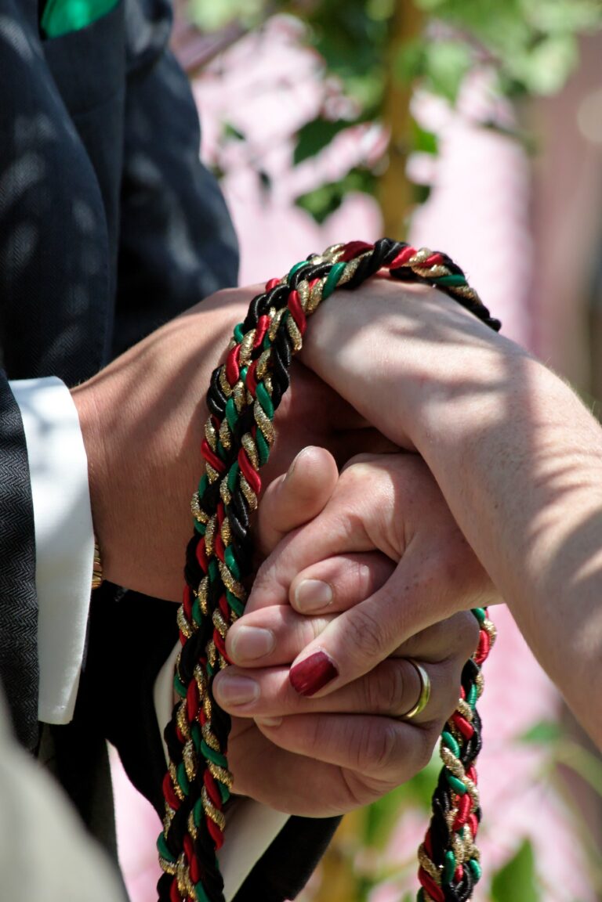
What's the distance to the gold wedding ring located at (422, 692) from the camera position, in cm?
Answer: 60.6 cm
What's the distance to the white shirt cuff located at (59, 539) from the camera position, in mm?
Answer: 603 mm
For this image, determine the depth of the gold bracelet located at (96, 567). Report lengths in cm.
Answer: 62.0 cm
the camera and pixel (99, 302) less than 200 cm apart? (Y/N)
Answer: Y
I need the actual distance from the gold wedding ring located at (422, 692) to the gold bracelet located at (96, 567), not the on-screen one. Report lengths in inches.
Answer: 5.0 in
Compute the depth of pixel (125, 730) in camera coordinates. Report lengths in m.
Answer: 0.702 m
